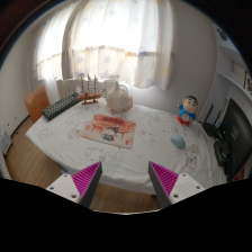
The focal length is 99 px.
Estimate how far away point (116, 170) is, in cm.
35.6
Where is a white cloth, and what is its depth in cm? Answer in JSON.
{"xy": [67, 141], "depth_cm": 42.0}
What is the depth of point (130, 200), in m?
0.834
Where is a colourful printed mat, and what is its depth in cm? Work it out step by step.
Position in the image: (107, 133)
Endpoints: (85, 123), (133, 136)
Apparent size = sqrt((133 - 85)^2 + (136 - 123)^2) = 50 px
Physical size ≈ 27.6 cm
Distance from the camera = focal length * physical size / apparent size = 99 * 27.6 / 50 = 54.6 cm
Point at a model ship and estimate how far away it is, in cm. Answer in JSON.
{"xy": [90, 87], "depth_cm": 60.8}
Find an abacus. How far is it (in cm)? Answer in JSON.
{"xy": [60, 106], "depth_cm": 56.7}
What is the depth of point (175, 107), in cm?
90.8
